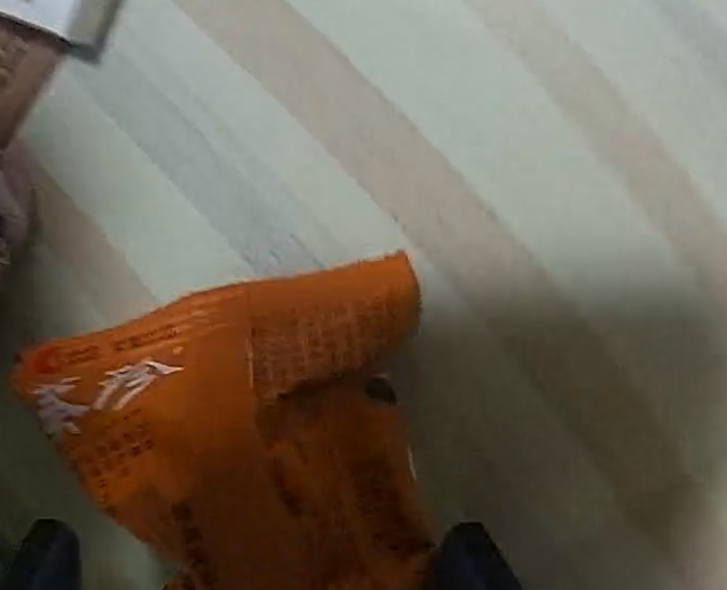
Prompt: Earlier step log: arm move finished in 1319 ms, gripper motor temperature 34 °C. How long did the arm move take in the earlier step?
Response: The arm move took 1319 ms.

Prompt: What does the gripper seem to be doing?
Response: It seems to be picking up or putting down a packet.

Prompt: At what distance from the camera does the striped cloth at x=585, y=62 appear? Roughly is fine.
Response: 0.11 m.

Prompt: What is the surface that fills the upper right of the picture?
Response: It is a pale surface with wide diagonal stripes, which looks like a cloth or sheet.

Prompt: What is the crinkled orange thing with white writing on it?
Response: A plastic packet or wrapper

